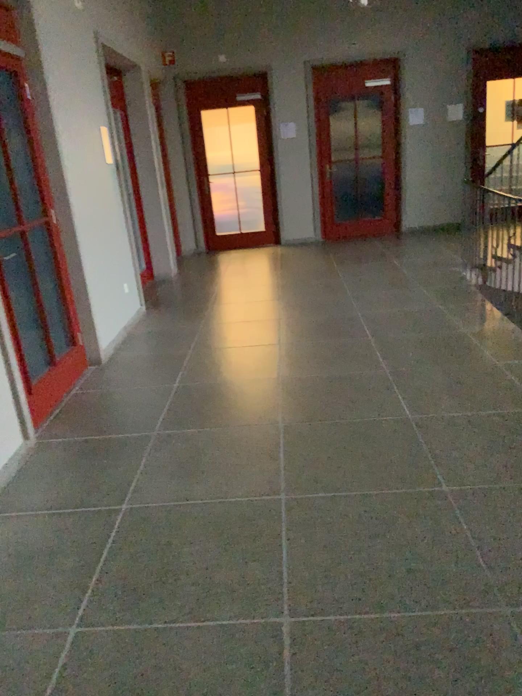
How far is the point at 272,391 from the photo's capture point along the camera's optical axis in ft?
11.6

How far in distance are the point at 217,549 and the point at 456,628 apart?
0.88 metres

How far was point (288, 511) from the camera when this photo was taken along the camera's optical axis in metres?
2.38

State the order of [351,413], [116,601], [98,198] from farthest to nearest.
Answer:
[98,198] → [351,413] → [116,601]

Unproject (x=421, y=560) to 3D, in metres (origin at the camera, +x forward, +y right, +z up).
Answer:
(2.03, 0.57, -0.77)

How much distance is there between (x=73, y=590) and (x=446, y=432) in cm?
185

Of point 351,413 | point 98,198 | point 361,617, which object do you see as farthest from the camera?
point 98,198

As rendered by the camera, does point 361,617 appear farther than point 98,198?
No

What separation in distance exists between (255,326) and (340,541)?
2.81 metres

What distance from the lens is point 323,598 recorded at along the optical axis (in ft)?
6.23

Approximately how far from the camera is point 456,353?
387cm

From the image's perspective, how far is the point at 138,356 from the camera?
4.38m

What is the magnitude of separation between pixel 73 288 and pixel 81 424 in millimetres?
1123

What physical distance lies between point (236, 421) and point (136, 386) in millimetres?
943

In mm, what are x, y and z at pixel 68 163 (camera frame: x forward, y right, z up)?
(4062, -1352, 1249)

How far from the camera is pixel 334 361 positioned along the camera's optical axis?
3910 millimetres

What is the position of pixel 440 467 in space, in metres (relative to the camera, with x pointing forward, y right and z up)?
(2.58, 0.81, -0.57)

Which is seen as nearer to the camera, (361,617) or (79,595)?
(361,617)

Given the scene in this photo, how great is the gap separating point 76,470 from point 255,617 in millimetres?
1339

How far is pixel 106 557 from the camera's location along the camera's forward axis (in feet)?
7.17

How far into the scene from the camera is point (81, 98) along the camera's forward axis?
4480 mm

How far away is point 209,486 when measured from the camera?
260cm
